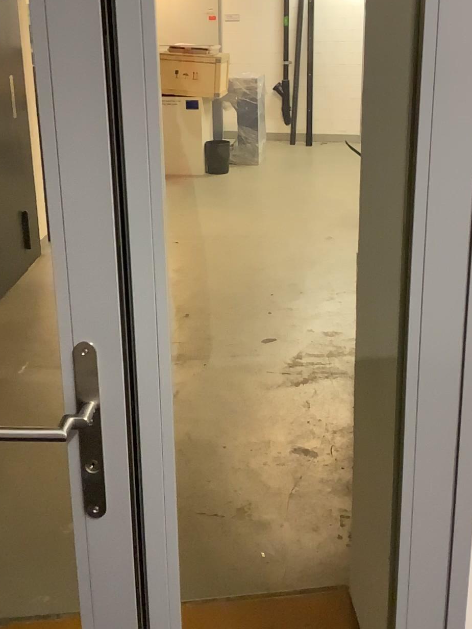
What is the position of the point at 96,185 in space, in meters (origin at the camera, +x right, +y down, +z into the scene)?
(-0.19, -0.17, 1.07)

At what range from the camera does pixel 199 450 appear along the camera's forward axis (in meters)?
3.70

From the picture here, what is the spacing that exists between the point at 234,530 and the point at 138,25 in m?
2.32

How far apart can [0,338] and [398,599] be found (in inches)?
99.9

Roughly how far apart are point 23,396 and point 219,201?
148 cm

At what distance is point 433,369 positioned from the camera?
137 cm

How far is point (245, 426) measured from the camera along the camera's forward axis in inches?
152

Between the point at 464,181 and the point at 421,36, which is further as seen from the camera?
the point at 464,181

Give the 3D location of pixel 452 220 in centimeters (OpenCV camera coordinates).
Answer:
(34, -15, 128)

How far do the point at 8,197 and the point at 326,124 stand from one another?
1.39 m

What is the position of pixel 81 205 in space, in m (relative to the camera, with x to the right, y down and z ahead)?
(-0.21, -0.15, 1.08)

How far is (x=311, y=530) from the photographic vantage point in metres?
3.10

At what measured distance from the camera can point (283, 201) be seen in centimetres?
347

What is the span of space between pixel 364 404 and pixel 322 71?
1.71 meters

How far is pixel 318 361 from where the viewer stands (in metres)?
4.26

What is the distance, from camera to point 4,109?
10.8 feet

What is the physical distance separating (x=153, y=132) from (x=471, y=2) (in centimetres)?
51

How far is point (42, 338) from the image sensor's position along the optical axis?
146 inches

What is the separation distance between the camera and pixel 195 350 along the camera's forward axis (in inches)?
181
